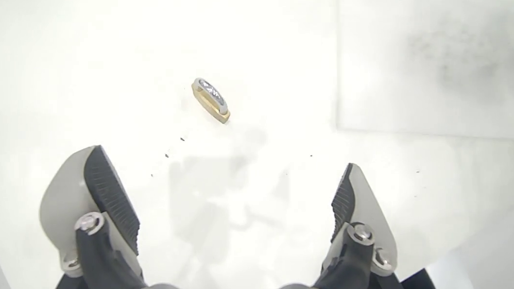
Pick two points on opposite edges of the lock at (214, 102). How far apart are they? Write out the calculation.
Physical size: about 5.0 cm
Opposite edges: (193, 82), (229, 117)
Apparent size = sqrt((229 - 193)^2 + (117 - 82)^2) = 50 px
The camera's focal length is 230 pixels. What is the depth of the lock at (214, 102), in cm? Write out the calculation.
Depth = focal length * physical size / apparent size = 230 * 5.0 / 50 = 23.0 cm
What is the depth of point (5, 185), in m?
0.233
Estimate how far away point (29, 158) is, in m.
0.236
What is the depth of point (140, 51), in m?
0.249
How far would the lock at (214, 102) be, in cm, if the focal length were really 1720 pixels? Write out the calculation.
Depth = focal length * physical size / apparent size = 1720 * 5.0 / 50 = 172.0 cm
